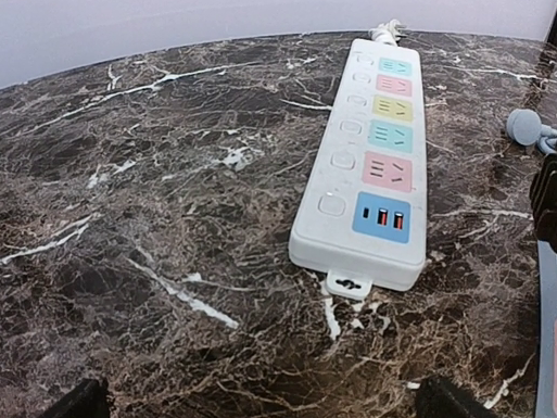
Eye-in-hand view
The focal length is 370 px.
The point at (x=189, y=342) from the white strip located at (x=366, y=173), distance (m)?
About 0.15m.

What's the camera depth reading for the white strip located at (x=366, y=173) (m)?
About 0.24m.

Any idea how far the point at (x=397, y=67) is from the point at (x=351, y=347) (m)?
About 0.28m.

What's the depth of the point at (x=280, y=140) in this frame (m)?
About 0.31m.

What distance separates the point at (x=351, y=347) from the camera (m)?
About 0.19m.

